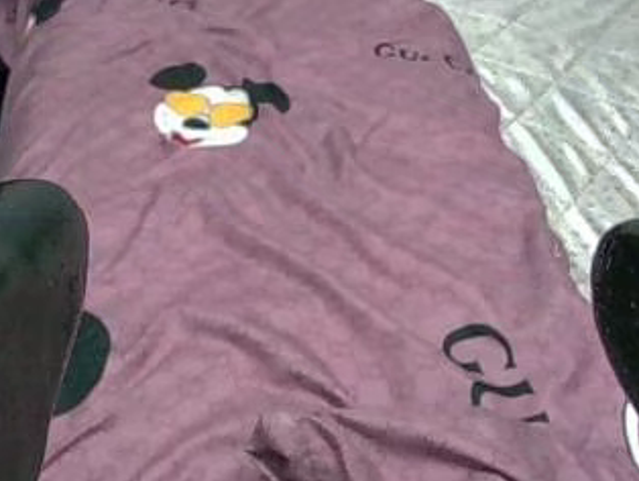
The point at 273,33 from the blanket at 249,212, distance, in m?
0.284 meters.
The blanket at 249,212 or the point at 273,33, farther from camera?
The point at 273,33.
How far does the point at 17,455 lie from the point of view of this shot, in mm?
80 millimeters.
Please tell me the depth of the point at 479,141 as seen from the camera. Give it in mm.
706 millimeters.
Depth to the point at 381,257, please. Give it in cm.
59.1 centimeters.
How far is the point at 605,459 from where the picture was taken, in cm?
47.5 centimeters.
